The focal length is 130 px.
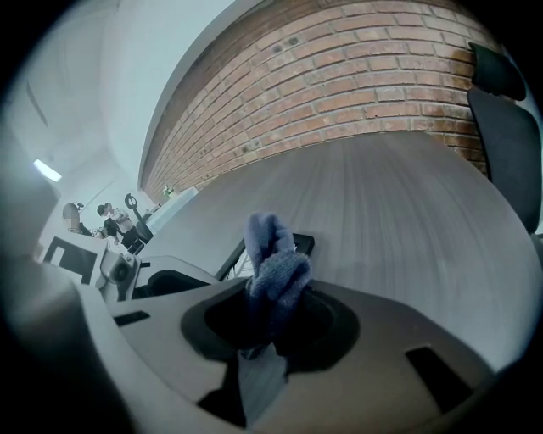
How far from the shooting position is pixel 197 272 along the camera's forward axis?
0.460 feet

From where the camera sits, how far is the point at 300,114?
45.1cm

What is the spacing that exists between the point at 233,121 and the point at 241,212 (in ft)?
1.917

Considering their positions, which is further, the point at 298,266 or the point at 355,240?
the point at 355,240

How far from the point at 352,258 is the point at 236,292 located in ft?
0.418

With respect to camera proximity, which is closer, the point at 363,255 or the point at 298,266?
the point at 298,266

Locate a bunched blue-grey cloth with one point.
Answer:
[273, 264]

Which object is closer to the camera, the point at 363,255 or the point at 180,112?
the point at 363,255

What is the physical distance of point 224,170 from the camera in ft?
2.907

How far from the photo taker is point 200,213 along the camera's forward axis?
452mm

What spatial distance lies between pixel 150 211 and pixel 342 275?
12.544 ft

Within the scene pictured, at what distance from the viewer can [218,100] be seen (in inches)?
20.60

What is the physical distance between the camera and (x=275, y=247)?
0.111 m

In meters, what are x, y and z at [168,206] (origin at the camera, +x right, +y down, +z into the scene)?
(-1.024, -0.084, 1.090)

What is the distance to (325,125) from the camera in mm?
445

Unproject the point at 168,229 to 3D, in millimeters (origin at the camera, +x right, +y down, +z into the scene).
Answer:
(-478, 69, 507)

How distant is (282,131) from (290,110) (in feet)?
0.340

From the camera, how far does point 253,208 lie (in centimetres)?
30.2
